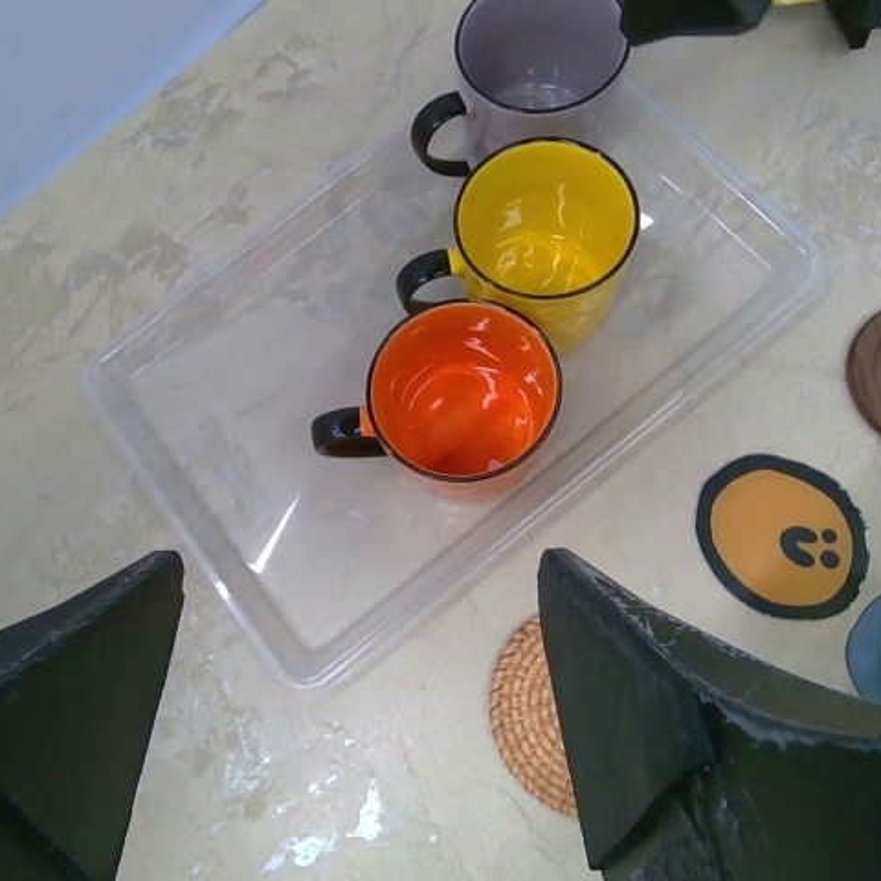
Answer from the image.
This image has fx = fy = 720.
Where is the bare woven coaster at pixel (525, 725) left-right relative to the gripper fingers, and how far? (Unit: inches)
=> It comes to 2.9 inches right.
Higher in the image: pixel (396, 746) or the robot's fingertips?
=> The robot's fingertips are higher in the image.
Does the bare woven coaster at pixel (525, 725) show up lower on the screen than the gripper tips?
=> Yes.
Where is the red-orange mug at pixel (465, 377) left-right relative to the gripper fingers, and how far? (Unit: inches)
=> It comes to 1.8 inches right.
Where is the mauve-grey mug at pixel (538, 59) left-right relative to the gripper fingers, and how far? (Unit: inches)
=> It comes to 3.7 inches right.
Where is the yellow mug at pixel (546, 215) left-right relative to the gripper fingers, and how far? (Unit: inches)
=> It comes to 3.6 inches right.
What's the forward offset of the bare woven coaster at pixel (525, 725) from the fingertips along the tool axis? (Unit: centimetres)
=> Still 6.0 centimetres.
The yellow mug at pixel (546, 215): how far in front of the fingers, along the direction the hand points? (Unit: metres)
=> I'd say 0.282 metres.
